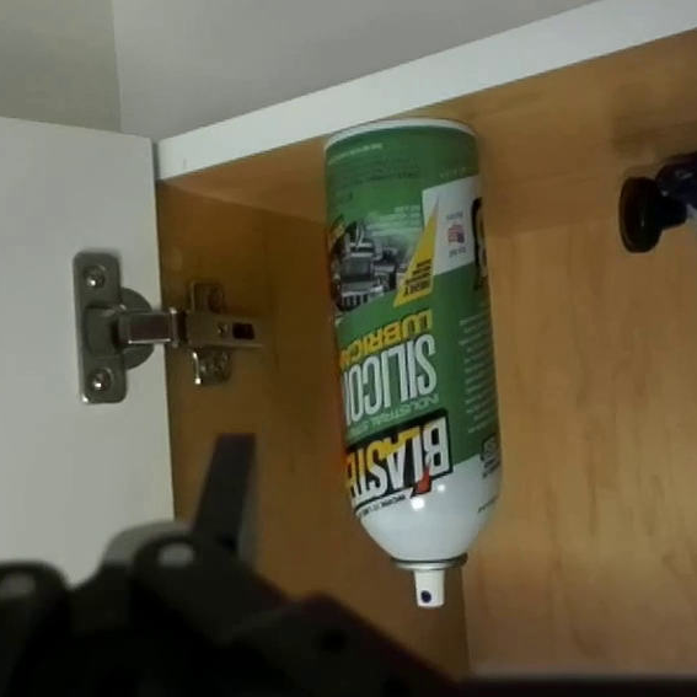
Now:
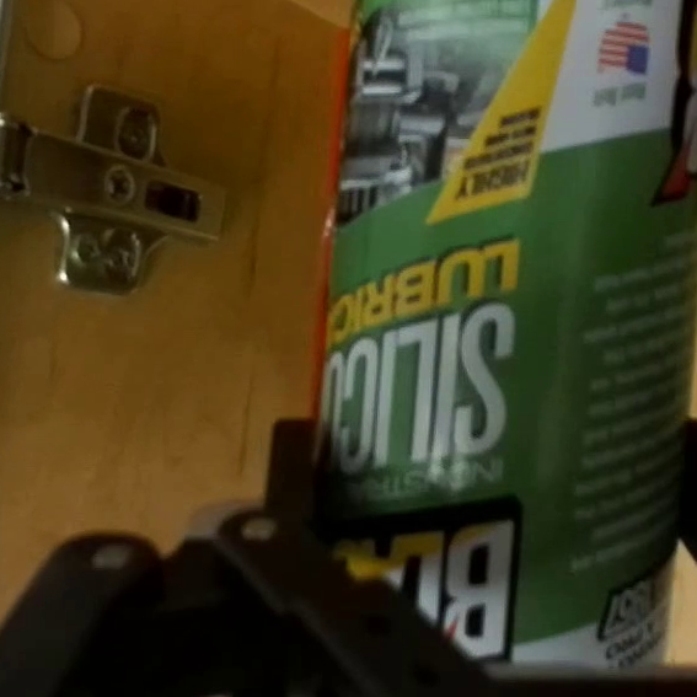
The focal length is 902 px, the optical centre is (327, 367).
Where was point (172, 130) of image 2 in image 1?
[229, 294]
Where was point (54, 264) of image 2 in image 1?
[193, 376]
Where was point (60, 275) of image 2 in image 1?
[197, 380]
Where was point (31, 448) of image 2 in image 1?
[199, 472]
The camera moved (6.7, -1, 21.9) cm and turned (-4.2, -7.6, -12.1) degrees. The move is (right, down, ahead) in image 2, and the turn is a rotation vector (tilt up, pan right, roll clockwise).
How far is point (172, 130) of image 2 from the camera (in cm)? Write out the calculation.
Match in image 1: (229, 294)
Lens distortion: small
Without the rotation = (229, 294) rotated by (4.2, 7.6, 12.1) degrees = (372, 221)
Disparity in x = 372 - 172 = 200 px
Pixels from centre = 372 - 327 = 45 px
Depth = (focal length * move right - pixels from centre * move ahead) / disparity = (902 * 6.7 - 45 * 21.9) / 200 = (6043.4 - 985.5) / 200 = 5057.9 / 200 = 25.3 cm
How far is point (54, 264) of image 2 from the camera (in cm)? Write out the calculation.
Match in image 1: (193, 376)
Lens distortion: small
Without the rotation = (193, 376) rotated by (4.2, 7.6, 12.1) degrees = (321, 295)
Disparity in x = 321 - 54 = 267 px
Pixels from centre = 321 - 327 = -6 px
Depth = (focal length * move right - pixels from centre * move ahead) / disparity = (902 * 6.7 - (-6) * 21.9) / 267 = (6043.4 - (-131.4)) / 267 = 6174.8 / 267 = 23.1 cm
